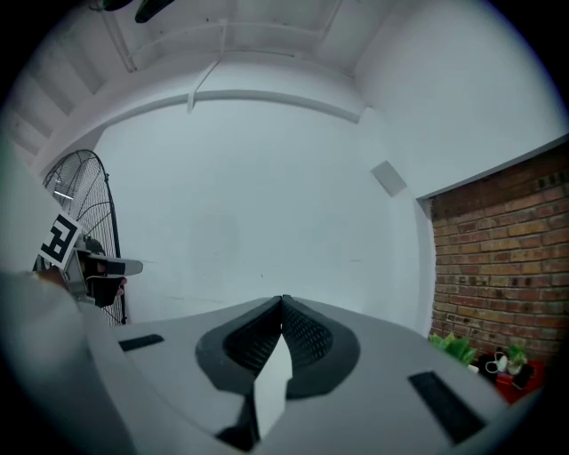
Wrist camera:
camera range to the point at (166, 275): 45.5 cm.
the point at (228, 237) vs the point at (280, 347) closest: The point at (280, 347).
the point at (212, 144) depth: 57.8 cm.
